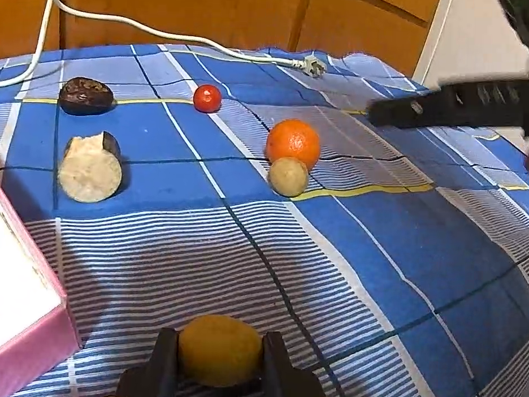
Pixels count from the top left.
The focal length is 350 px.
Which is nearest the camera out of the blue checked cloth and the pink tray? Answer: The pink tray
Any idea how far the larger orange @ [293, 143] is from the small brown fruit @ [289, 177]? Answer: 3.0 cm
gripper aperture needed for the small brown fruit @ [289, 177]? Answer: 2.6 cm
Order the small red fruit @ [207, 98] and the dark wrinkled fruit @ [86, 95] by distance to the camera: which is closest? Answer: The dark wrinkled fruit
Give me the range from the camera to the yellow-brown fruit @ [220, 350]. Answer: 10.5 cm
